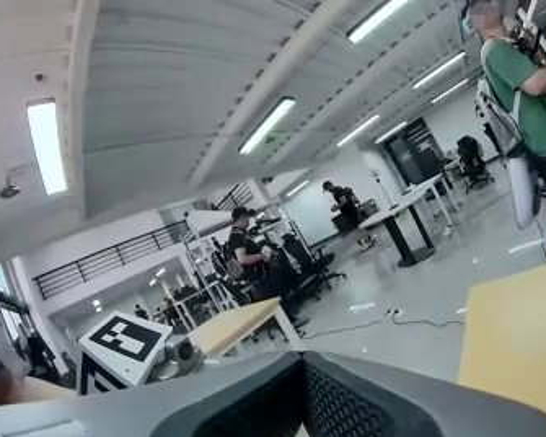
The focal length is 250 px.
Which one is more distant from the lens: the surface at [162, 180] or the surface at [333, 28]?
the surface at [162, 180]
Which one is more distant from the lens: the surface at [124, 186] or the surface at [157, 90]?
the surface at [124, 186]
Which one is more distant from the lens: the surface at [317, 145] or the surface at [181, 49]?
the surface at [317, 145]
